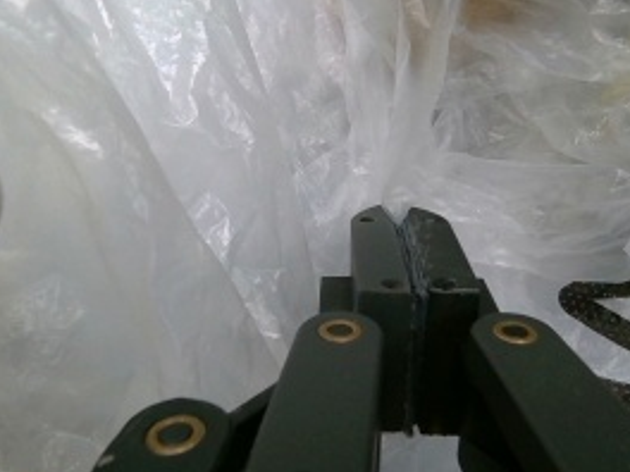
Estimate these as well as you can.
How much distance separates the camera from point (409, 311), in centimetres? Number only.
8

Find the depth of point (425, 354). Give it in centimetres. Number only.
8

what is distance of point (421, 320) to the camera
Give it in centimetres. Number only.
8

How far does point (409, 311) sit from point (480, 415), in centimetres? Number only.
2

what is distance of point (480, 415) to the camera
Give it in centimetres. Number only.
7

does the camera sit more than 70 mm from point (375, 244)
Yep.

